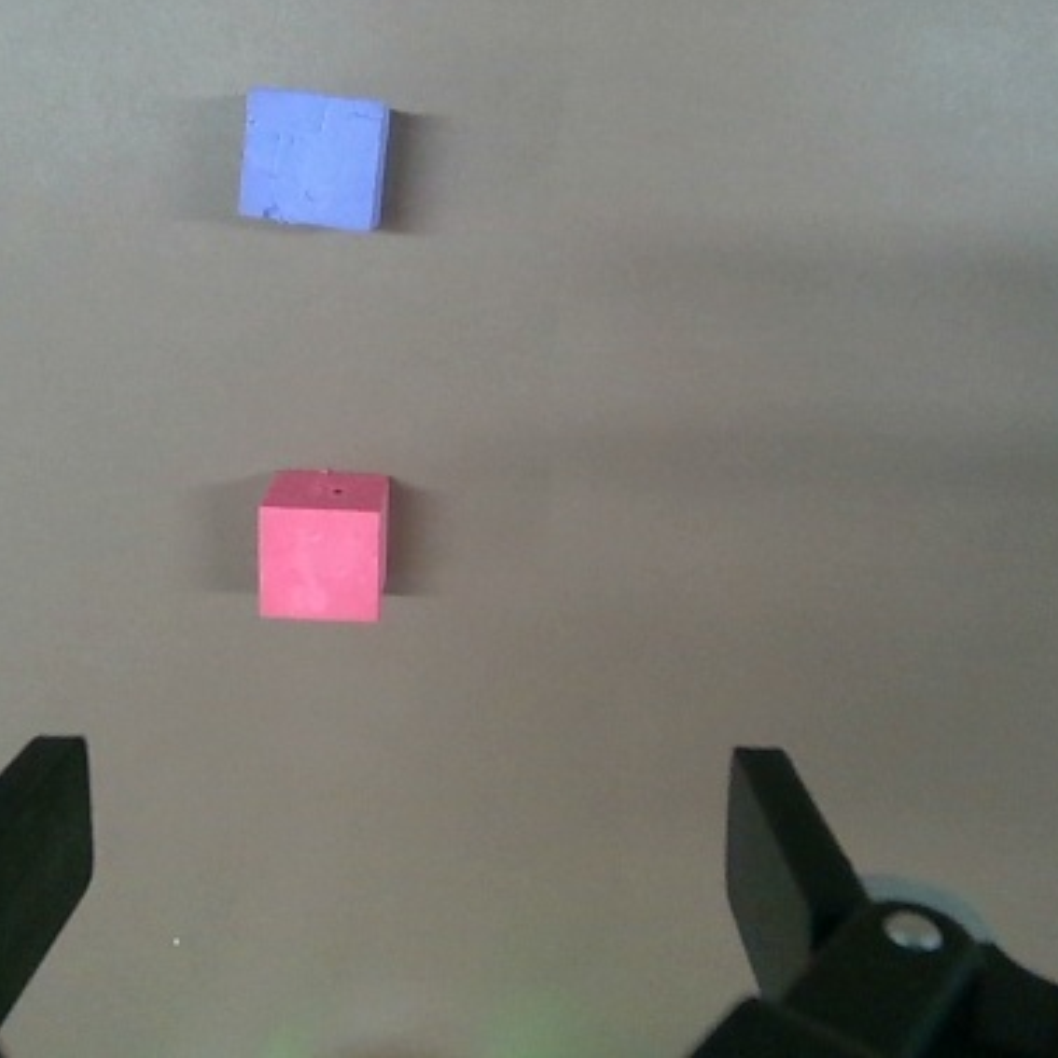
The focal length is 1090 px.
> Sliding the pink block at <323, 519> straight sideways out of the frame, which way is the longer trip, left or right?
Right.
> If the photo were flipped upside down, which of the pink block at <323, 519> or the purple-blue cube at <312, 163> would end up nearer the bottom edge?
The purple-blue cube.
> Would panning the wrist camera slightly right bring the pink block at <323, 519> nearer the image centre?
No.
